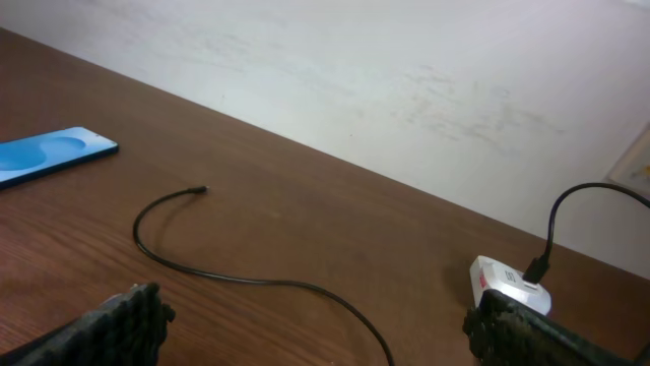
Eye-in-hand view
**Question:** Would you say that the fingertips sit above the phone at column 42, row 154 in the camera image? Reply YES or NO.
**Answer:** NO

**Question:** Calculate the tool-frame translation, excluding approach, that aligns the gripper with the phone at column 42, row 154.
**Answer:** 0.329 metres to the left, 0.057 metres down

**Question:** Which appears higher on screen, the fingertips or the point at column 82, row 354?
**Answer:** the fingertips

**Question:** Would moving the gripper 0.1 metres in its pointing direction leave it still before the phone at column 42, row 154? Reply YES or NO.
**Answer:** YES

